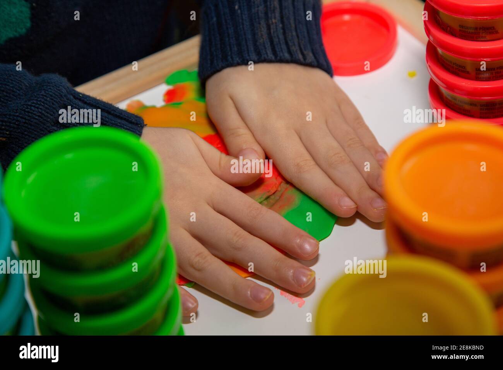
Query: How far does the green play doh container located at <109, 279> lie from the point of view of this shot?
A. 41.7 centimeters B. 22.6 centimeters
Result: B.
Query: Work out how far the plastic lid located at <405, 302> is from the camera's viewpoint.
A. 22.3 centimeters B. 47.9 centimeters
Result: A.
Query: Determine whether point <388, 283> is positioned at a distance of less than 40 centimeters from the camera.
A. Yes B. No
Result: A.
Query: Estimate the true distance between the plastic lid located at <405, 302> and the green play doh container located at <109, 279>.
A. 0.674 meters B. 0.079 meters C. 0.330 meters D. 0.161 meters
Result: B.
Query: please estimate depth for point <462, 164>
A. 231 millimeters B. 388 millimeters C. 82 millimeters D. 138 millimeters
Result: A.
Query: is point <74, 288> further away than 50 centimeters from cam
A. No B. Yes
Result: A.
